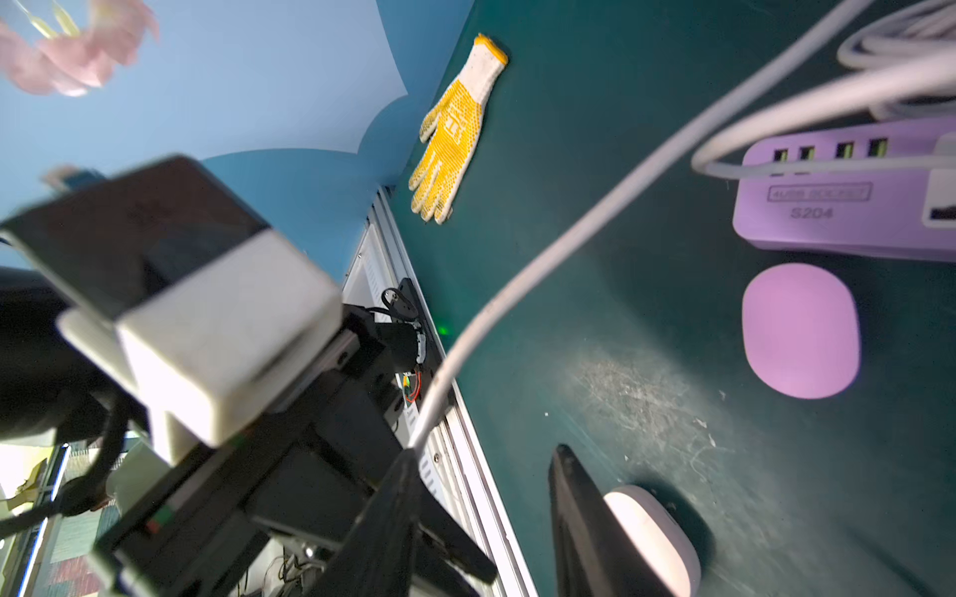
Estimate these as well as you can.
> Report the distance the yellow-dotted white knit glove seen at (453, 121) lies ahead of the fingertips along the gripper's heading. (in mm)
The fingertips would draw even with the yellow-dotted white knit glove seen at (453, 121) after a forward move of 417 mm.
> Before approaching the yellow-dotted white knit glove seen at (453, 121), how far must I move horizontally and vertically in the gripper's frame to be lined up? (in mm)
To line the gripper up with the yellow-dotted white knit glove seen at (453, 121) in its own frame, it should move 37 mm left and 64 mm up.
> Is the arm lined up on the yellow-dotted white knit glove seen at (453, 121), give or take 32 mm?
No.
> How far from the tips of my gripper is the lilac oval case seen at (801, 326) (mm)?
The distance from the fingertips to the lilac oval case seen at (801, 326) is 167 mm.
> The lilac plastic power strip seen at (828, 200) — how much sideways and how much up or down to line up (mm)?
The gripper is lined up with the lilac plastic power strip seen at (828, 200) once it moves 156 mm right and 50 mm up.
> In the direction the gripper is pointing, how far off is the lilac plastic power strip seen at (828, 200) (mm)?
Along the tool axis, the lilac plastic power strip seen at (828, 200) sits beyond the tool tip by 88 mm.
